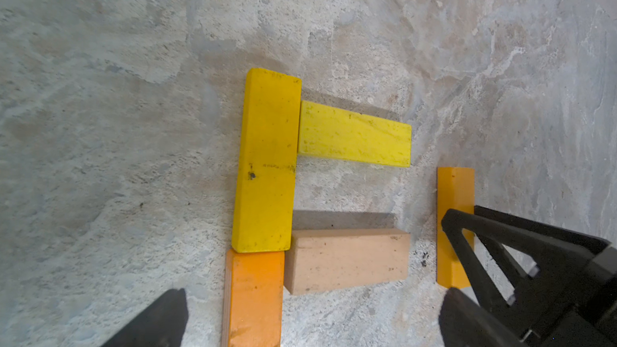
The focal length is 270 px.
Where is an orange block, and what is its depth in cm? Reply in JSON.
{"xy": [253, 295], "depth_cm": 13.4}
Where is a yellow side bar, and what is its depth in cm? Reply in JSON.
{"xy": [343, 134], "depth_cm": 16.1}
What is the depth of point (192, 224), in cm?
13.4
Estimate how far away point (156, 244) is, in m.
0.126
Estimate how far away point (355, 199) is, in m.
0.181
